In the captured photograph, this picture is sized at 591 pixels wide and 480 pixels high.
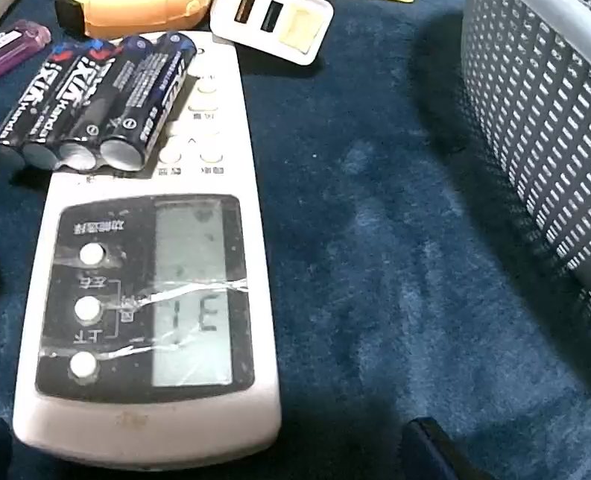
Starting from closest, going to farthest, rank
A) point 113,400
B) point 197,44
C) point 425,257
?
point 113,400 → point 425,257 → point 197,44

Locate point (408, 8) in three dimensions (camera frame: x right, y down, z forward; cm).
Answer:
(7.5, -14.2, 25.2)

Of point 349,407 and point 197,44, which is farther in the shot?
point 197,44

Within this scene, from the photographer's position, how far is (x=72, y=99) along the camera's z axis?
0.453 feet

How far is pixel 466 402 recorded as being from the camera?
133 millimetres

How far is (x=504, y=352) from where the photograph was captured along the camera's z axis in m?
0.147

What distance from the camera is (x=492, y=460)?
4.93 inches

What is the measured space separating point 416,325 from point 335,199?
5.1cm

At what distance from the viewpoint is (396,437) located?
0.122 meters

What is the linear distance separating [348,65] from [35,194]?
5.83 inches

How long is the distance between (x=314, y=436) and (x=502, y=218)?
0.120 meters

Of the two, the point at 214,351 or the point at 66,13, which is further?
the point at 66,13

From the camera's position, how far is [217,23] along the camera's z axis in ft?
0.564

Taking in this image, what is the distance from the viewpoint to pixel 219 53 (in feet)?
0.577

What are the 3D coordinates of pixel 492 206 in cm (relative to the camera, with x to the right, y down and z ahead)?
(8.3, -1.6, 18.0)

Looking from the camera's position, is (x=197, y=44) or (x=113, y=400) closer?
(x=113, y=400)

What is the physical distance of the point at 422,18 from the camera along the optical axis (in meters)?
0.249

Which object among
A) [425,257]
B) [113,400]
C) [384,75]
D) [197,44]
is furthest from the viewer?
[384,75]

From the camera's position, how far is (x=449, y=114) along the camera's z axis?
0.670 feet

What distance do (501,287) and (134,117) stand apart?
5.55 inches

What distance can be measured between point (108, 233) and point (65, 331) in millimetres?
32

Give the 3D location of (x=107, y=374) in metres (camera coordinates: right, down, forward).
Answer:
(-0.046, 0.033, 0.102)

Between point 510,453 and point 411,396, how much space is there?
0.144ft
